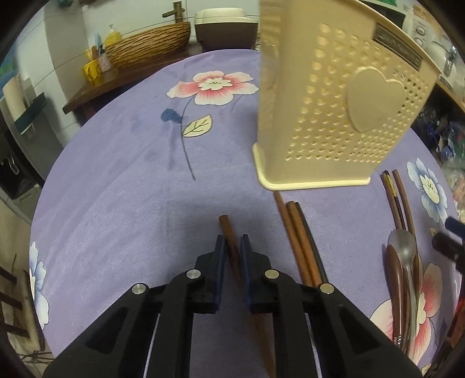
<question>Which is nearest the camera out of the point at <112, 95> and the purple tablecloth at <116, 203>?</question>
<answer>The purple tablecloth at <116, 203>.</answer>
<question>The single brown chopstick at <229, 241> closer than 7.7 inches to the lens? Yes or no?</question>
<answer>Yes.</answer>
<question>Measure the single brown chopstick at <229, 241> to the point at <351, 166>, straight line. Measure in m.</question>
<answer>Roughly 0.124 metres.</answer>
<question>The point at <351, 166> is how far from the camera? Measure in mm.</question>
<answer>Roughly 133 millimetres.</answer>
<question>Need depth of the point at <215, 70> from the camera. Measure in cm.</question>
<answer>Roughly 32.0 centimetres.</answer>
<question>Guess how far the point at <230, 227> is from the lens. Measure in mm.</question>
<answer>Roughly 133 millimetres.</answer>
